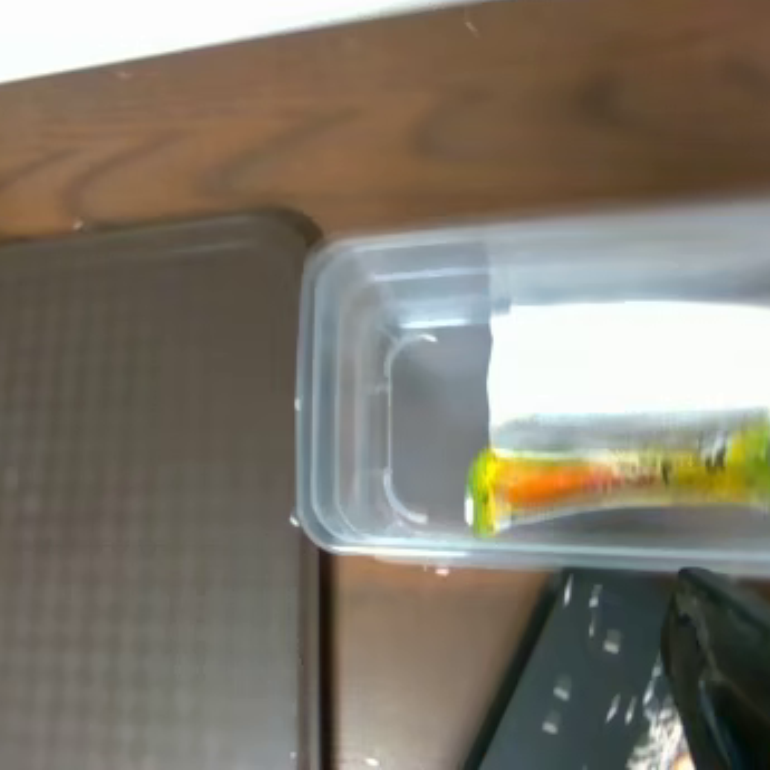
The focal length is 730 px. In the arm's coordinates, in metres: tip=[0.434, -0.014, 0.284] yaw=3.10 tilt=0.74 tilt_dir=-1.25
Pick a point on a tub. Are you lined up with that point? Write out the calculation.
Tub: pixel (349, 414)
Spot straight below the gripper: (477, 576)
Gap right in the image ≈ -0.051 m
Gap up in the image ≈ 0.075 m
Image right, in the arm's axes = (cos(yaw), sin(yaw)) = (cos(3.10), sin(3.10)) = (-0.999, 0.042)
Image up, in the arm's axes = (-sin(yaw), cos(yaw)) = (-0.042, -0.999)
Move = gap right × image right + gap up × image up = -0.051 × (-0.999, 0.042) + 0.075 × (-0.042, -0.999) = (0.048, -0.077) m
Target = tip + move = (0.434, -0.014) + (0.048, -0.077) = (0.482, -0.091) m
Length of the move = √(0.048² + (-0.077)²) = 0.091 m
Lined up (within 0.02 m)? 0.091 ≥ 0.02, so no
